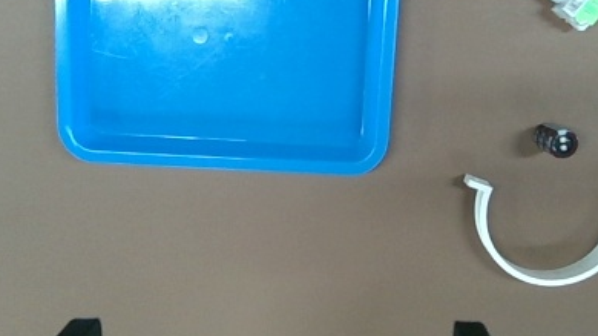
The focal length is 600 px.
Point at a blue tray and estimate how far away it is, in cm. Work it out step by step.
Location: (226, 25)
Edges: (56, 24), (394, 40)
Apparent size = √((394 − 56)² + (40 − 24)²) = 338 px
Actual size ≈ 33.1 cm
Depth = focal length × actual size ÷ apparent size = 600 × 33.1 ÷ 338 = 58.8 cm
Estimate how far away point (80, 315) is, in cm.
65.8
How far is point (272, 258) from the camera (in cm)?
64.9
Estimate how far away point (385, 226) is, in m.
0.64
